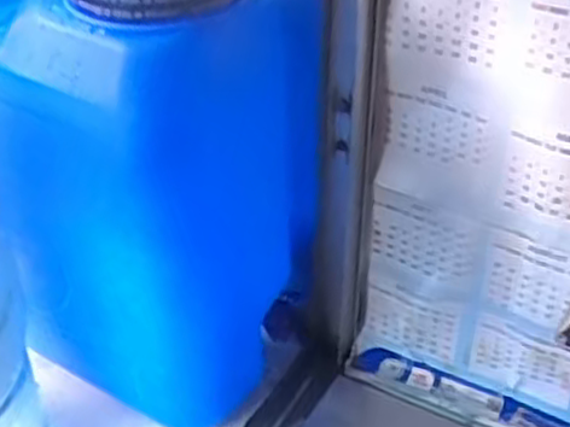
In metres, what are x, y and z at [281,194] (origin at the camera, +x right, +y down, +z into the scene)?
(-0.002, -0.016, 0.720)

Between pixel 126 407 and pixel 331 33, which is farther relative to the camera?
pixel 126 407

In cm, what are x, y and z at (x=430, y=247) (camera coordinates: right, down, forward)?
(12.6, 3.0, 74.3)

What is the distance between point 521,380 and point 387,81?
1.009 feet

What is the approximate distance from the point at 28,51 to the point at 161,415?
332 mm

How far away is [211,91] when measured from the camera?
0.622m

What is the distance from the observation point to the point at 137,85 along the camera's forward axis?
0.585m

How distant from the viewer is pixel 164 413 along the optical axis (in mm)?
757

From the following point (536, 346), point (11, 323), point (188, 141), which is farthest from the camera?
point (536, 346)

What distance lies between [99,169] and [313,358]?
0.323m

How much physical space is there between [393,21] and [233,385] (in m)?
0.356

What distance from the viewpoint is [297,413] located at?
0.817m

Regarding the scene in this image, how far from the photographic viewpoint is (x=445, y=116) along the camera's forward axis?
0.666 m

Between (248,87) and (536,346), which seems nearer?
(248,87)

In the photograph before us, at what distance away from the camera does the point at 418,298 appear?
0.787 metres

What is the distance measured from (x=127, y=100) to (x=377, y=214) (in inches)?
10.26

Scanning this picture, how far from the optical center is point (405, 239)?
2.466ft

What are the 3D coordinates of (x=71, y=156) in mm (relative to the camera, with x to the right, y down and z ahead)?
(-148, -40, 619)

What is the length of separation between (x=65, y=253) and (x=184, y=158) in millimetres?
131

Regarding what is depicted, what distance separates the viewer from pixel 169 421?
30.13 inches

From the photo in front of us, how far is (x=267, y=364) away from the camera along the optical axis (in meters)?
0.834

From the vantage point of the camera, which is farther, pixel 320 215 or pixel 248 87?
pixel 320 215

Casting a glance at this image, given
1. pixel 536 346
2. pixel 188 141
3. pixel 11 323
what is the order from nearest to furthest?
pixel 11 323, pixel 188 141, pixel 536 346
